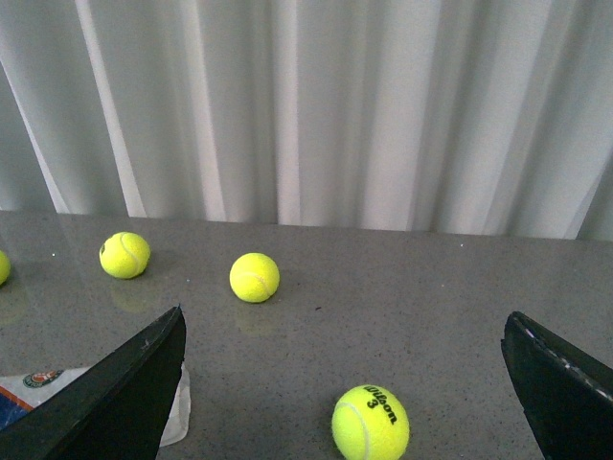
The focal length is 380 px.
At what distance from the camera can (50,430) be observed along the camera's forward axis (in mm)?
60

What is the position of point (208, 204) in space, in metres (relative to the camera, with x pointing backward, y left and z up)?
(-0.736, 0.190, 0.058)

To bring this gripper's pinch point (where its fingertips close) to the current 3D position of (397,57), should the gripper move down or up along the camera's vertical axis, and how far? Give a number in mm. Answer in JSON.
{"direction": "up", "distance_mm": 292}

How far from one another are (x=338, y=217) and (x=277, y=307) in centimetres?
27.7

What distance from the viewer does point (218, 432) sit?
0.367 m

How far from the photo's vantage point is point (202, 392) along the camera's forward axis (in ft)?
1.331

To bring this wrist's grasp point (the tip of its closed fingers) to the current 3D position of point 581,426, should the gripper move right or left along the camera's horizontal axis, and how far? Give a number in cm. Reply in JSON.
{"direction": "right", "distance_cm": 4.6}

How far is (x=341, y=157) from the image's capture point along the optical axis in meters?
0.680

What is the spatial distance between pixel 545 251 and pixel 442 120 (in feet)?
0.971

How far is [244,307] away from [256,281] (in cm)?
4.6

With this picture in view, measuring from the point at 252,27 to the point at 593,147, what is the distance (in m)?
0.580

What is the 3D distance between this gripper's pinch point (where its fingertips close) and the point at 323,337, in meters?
0.392

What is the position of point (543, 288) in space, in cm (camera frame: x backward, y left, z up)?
(-57.7, -36.1, -8.3)

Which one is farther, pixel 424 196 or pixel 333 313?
pixel 424 196

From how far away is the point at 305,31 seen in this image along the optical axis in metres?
0.549

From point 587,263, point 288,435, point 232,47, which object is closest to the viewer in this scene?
point 288,435

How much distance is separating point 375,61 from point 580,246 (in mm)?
495

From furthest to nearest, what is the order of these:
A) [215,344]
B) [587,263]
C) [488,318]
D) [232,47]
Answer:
[587,263] → [232,47] → [488,318] → [215,344]

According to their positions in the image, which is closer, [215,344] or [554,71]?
[215,344]

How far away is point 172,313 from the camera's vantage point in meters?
0.096

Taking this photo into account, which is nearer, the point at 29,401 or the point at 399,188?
the point at 29,401

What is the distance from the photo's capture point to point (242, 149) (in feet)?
2.208

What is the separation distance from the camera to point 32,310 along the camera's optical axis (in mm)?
511

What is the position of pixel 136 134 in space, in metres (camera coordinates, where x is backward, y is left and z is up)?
(-0.661, 0.297, 0.174)

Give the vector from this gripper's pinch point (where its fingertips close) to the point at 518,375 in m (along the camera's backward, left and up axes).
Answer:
(0.008, -0.044, -0.012)

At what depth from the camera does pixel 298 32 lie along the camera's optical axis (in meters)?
0.547

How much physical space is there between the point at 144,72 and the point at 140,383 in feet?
2.175
